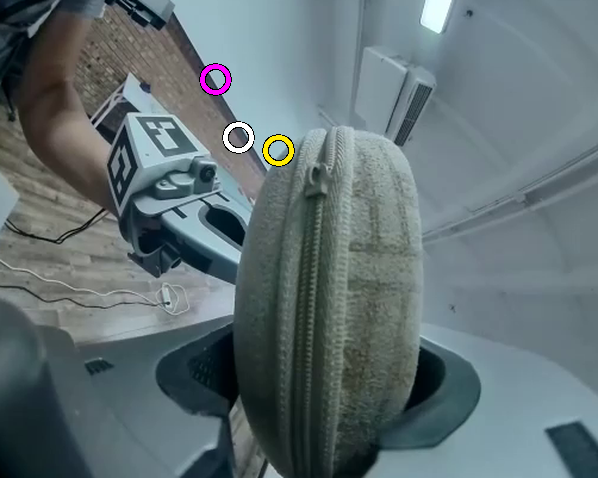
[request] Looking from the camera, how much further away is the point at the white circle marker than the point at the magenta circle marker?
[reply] 1.11 meters
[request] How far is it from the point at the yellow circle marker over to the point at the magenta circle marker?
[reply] 1.95 meters
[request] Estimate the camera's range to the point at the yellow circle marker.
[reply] 3.58 meters
